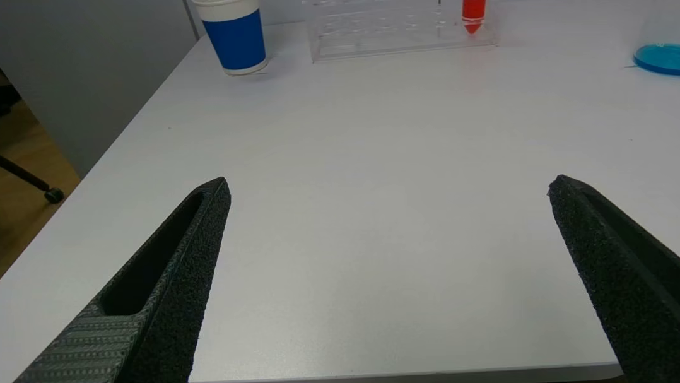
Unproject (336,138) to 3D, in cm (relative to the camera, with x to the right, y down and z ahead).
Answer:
(-0.3, -5.0, 38.7)

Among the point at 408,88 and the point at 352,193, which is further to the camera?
the point at 408,88

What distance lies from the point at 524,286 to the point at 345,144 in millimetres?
204

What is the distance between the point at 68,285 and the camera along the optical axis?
0.958 ft

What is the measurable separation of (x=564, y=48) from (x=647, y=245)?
476 mm

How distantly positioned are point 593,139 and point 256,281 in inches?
11.68

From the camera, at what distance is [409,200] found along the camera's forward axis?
30.8cm

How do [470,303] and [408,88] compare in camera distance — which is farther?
[408,88]

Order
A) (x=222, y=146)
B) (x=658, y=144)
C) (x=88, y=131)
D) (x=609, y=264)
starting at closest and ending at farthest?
(x=609, y=264) → (x=658, y=144) → (x=222, y=146) → (x=88, y=131)

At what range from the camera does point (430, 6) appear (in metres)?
0.577

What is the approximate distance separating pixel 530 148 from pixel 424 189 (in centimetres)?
10.4

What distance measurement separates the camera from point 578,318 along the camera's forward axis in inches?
8.50

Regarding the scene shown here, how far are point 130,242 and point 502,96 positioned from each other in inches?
14.37

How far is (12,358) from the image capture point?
0.252 m

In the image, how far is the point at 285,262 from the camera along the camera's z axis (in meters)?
0.279

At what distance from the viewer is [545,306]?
224mm

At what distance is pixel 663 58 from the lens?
0.403m

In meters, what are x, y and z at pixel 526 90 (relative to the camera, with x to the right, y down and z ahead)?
(0.192, -0.104, 0.410)

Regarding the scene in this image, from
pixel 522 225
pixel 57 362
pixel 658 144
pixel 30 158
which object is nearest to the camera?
pixel 57 362

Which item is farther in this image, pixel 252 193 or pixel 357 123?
pixel 357 123

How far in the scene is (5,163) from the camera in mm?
1542

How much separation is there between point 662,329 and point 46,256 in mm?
377

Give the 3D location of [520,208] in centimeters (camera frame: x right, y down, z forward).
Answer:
(13.0, 1.2, 28.6)
